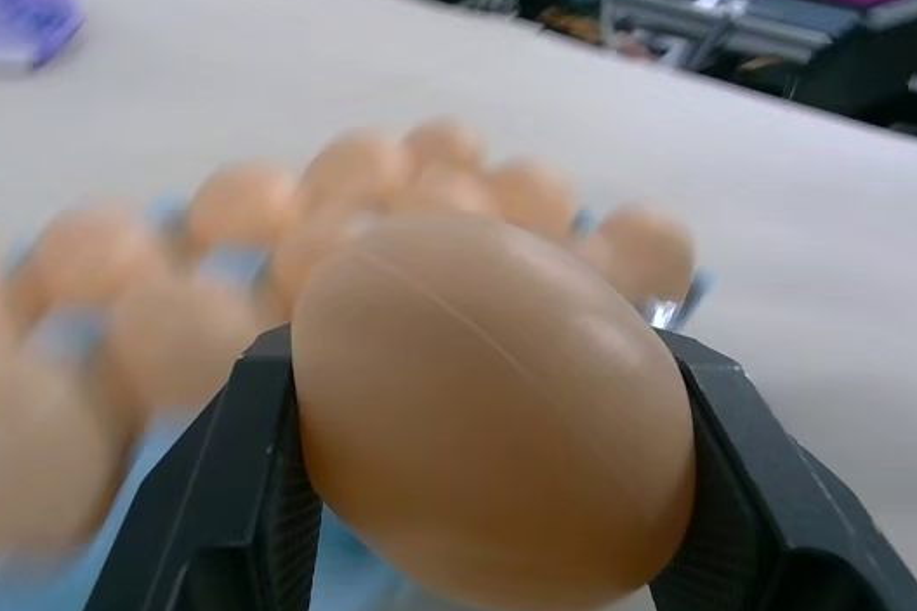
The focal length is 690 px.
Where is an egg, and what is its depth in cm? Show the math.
Location: (497, 415)
Opposite edges: (332, 258), (650, 576)
Size in the image = √((650 − 332)² + (576 − 258)²) = 450 px
Real size ≈ 4.8 cm
Distance from the camera = focal length × real size ÷ size in the image = 690 × 4.8 ÷ 450 = 7.4 cm
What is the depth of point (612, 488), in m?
0.067
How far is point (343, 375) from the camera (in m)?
0.073
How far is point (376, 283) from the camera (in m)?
0.074
